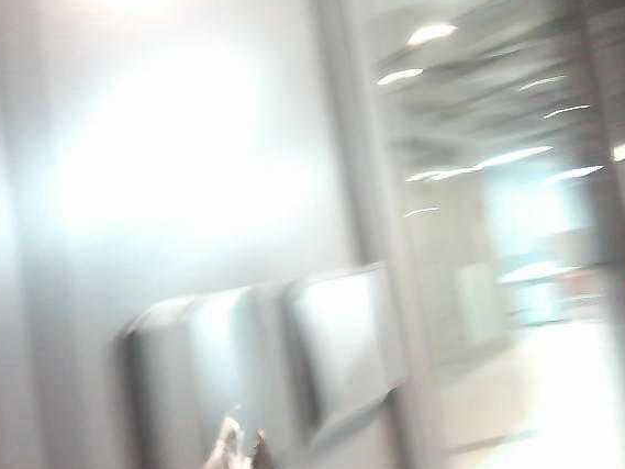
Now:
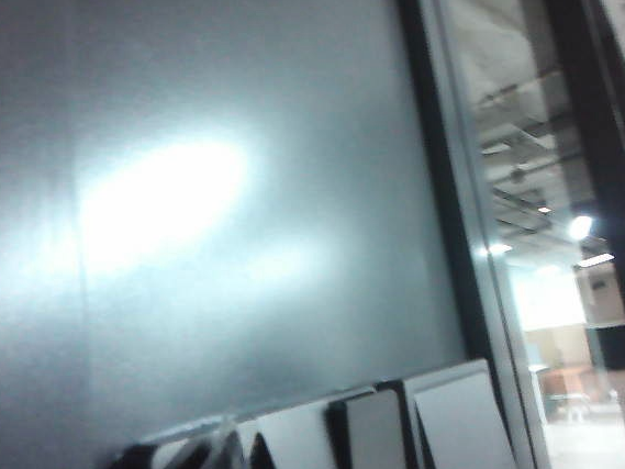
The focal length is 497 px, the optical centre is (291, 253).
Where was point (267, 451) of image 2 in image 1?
on the gripper
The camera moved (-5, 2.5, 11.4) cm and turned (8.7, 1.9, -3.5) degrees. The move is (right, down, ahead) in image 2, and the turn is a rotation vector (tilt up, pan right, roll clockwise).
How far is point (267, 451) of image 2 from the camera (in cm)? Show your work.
Match in image 1: it moves with the camera, so can't triangulate
Depth by eye ≈ 8.9 cm
